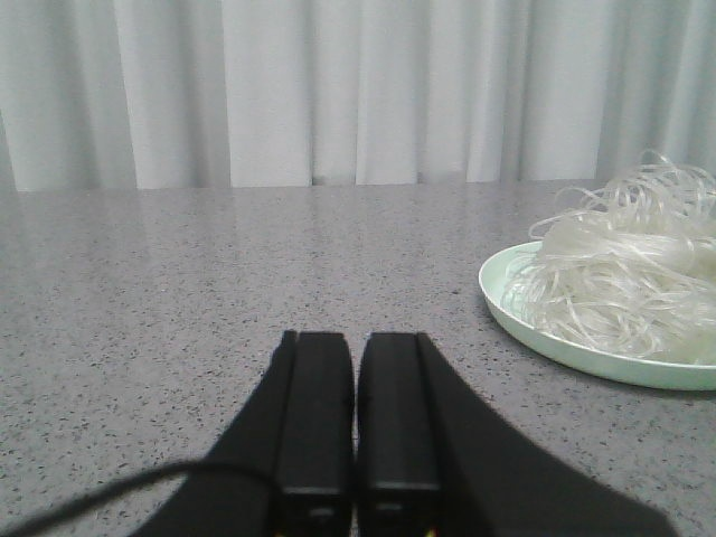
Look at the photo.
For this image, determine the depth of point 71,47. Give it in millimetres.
666 millimetres

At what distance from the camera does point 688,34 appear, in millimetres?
675 millimetres

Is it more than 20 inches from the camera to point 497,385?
No

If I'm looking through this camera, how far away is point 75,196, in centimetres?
68.0 centimetres

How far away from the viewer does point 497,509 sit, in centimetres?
6.2 centimetres

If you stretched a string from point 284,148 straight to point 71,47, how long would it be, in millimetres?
279 millimetres

